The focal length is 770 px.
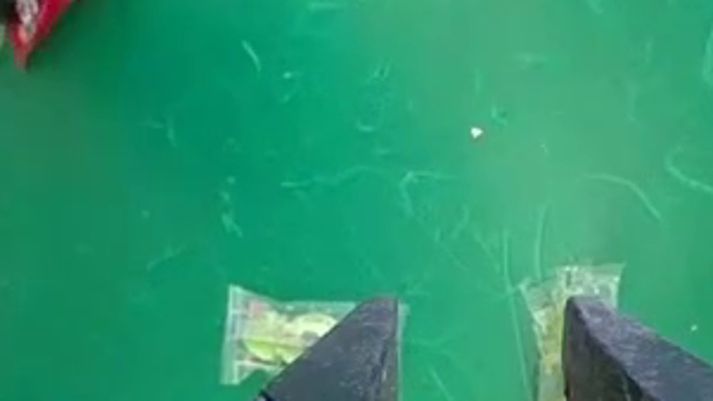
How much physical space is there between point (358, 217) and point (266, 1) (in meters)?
0.105

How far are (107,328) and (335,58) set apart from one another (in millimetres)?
160

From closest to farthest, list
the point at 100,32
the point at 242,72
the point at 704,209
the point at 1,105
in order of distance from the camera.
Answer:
the point at 704,209 < the point at 242,72 < the point at 100,32 < the point at 1,105

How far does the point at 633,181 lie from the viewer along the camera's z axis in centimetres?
25.2

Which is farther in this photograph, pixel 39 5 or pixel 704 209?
pixel 39 5

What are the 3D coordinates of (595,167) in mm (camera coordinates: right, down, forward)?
(82, -11, 259)

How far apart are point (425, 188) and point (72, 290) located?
0.602 ft

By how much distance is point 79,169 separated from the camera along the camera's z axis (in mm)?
377

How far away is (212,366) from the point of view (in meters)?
0.327

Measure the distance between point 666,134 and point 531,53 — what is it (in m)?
0.057

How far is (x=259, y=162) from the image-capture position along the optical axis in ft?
1.072

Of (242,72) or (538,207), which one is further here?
(242,72)

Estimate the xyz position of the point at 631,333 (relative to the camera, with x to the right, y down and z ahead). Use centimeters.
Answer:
(3.3, 1.6, 8.8)

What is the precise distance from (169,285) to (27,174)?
0.355ft

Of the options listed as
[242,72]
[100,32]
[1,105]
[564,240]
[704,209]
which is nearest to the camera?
[704,209]

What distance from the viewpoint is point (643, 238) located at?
24.8cm

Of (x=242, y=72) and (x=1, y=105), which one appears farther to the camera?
(x=1, y=105)

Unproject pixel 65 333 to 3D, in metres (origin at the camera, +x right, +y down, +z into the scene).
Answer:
(-0.134, 0.062, 0.370)

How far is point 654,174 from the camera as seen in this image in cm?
24.9

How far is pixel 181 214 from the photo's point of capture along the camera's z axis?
344 mm

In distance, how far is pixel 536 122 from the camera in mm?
270

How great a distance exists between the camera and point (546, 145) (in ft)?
0.878
